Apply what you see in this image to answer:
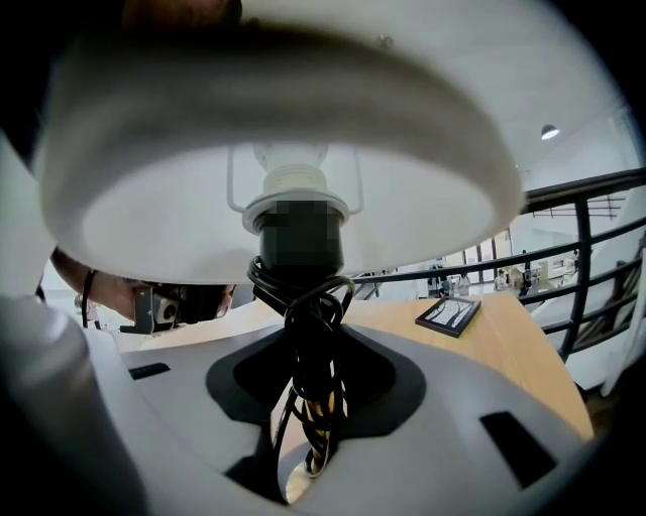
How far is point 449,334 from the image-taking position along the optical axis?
0.849ft
